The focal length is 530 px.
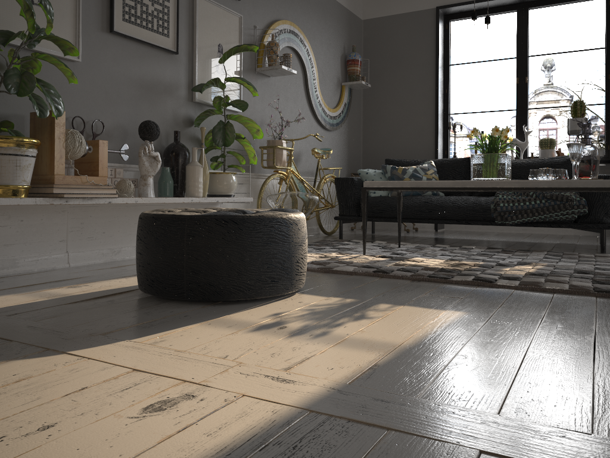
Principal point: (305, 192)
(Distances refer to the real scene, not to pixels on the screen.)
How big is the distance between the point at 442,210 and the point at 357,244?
2.65 ft

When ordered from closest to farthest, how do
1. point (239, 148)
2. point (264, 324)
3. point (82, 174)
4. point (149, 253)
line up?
1. point (264, 324)
2. point (149, 253)
3. point (82, 174)
4. point (239, 148)

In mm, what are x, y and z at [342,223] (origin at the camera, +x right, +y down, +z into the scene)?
(349, 285, 4945)

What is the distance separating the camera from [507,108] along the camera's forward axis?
35.0 metres

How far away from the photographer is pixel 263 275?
79.1 inches

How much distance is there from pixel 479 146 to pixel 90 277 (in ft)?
7.91

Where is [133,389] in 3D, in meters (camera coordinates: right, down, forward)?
(-0.36, 0.42, 1.12)

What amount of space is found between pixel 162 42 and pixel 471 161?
2202 mm

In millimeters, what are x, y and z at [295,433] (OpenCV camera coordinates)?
(-16, 418, 915)

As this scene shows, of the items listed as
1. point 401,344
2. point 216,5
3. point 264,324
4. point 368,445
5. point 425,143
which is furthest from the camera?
point 425,143

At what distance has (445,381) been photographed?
118 centimetres

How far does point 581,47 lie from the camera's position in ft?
108

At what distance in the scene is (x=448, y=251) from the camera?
376 cm

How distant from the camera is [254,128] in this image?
402 centimetres

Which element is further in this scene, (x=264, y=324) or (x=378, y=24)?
(x=378, y=24)

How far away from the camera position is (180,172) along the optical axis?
3526 mm

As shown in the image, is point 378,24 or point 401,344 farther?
point 378,24

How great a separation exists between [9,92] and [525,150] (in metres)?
5.16

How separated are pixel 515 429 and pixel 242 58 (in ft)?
12.6

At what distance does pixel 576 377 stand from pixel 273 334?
0.80 meters

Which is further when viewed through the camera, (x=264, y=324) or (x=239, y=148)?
(x=239, y=148)

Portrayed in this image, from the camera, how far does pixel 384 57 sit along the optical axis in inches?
256

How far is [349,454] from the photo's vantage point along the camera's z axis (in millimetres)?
845
